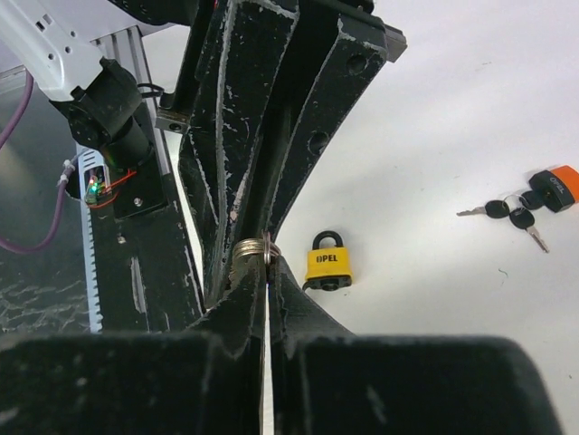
### In the camera's frame, with x right, y down, z forward, what is the (x, y, z) position of the key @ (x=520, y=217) in centimeters?
(27.0, -0.2, 42.1)

### quick one: x, y, z of the padlock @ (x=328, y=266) from the camera in centimeters? axes x right, y down, z forward.
(5.8, 4.9, 40.3)

